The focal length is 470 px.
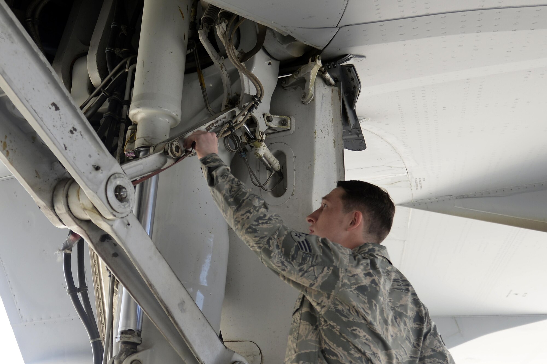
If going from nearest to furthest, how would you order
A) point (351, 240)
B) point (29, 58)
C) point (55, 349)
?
1. point (29, 58)
2. point (351, 240)
3. point (55, 349)

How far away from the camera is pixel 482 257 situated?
3461mm

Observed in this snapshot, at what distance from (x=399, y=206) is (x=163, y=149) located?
8.64 ft

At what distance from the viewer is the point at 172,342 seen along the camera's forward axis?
52.1 inches

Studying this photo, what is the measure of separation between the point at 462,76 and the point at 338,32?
687mm

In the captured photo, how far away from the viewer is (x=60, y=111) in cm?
105

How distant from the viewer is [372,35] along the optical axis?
1756 millimetres

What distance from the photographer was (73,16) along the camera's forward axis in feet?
7.72

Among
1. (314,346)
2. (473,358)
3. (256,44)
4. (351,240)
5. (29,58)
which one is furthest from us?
(473,358)

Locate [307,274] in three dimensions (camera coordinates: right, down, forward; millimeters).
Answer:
(85, 231, 1170)

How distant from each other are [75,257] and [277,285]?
2.11 metres

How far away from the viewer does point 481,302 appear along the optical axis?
380 cm

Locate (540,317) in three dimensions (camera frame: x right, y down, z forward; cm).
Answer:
(212, 108, 375)

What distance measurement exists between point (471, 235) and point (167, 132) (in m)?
2.55

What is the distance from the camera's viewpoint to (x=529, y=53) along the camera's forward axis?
6.32 feet

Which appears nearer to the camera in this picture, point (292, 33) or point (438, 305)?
point (292, 33)

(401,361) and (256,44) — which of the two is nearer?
(401,361)

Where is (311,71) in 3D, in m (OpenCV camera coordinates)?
(0.15, -0.43, 1.83)

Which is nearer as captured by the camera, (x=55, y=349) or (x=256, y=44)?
(x=256, y=44)

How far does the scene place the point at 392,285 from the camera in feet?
4.48

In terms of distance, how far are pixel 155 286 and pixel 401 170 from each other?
2.37 metres

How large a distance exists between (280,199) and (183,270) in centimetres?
48

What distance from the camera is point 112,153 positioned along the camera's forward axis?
1.91 metres
